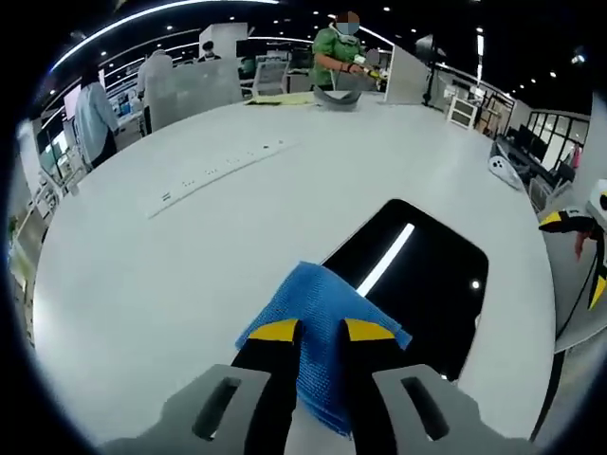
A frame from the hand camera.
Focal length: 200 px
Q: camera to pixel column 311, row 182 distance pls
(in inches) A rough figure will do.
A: approximately 10 inches
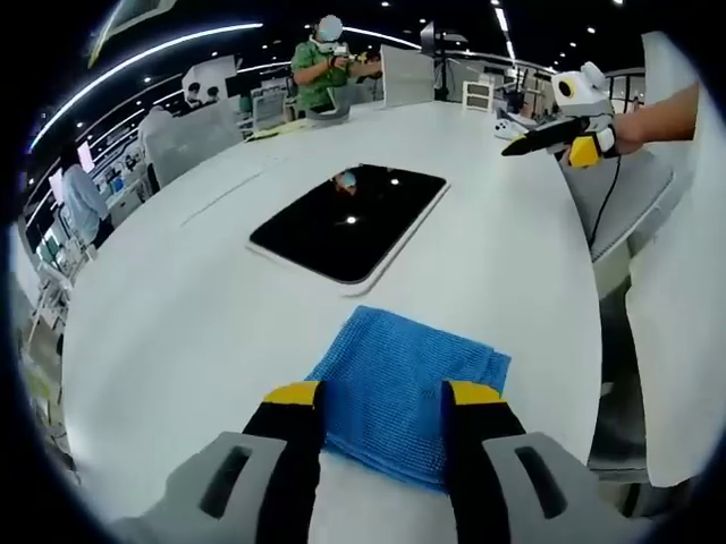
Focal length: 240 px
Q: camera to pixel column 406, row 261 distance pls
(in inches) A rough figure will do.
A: approximately 8 inches
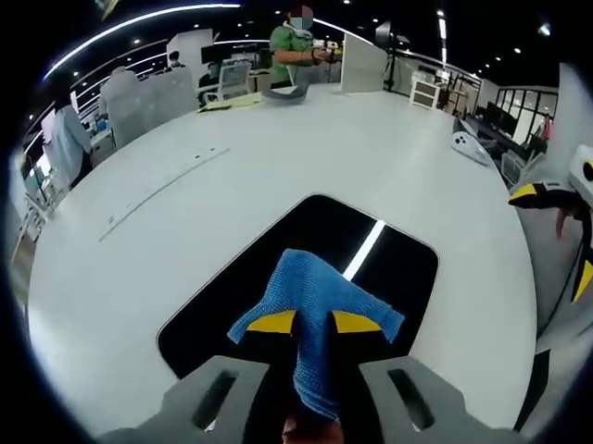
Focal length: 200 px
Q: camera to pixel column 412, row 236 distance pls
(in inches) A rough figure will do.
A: approximately 7 inches
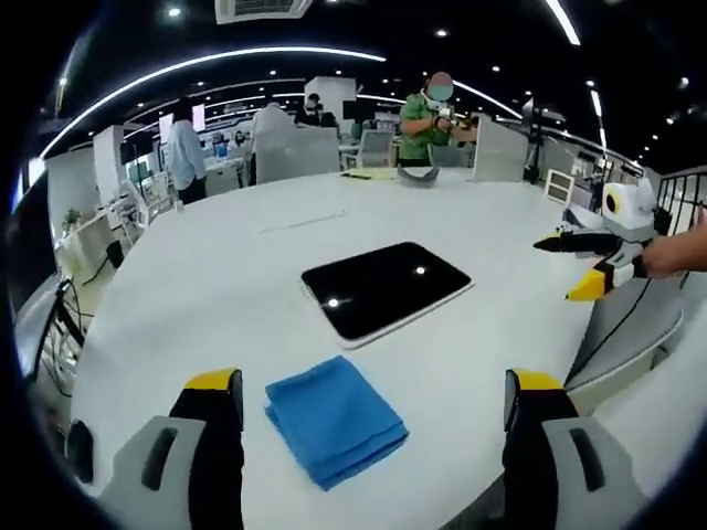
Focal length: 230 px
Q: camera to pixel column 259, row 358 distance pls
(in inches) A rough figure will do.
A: approximately 9 inches
